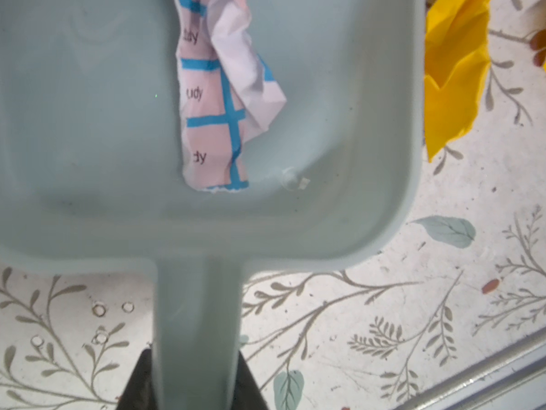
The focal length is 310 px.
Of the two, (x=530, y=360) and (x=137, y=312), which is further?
(x=530, y=360)

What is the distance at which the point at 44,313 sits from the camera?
0.354 feet

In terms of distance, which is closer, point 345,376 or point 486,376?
point 345,376

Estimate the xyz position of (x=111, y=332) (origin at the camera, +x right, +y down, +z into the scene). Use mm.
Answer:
(-68, 51, 120)

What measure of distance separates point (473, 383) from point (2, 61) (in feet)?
0.797

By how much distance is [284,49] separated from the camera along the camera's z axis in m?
0.105

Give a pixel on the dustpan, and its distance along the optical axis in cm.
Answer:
(62, 108), 8.2 cm

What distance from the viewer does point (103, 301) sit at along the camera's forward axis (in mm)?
115

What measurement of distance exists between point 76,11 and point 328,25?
81 millimetres

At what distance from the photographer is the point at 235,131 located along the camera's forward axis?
3.92 inches

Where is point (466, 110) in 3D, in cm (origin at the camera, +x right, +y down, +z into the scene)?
(6.0, -2.9, 12.0)

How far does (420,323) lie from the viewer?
168 mm

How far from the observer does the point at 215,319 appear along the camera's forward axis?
0.073m

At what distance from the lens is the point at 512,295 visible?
17.9cm

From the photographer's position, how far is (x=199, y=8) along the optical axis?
0.090 m

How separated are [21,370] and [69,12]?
0.442 feet

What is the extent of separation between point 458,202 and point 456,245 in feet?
0.062

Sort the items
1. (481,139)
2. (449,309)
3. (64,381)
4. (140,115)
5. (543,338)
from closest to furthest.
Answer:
(140,115) → (64,381) → (481,139) → (449,309) → (543,338)
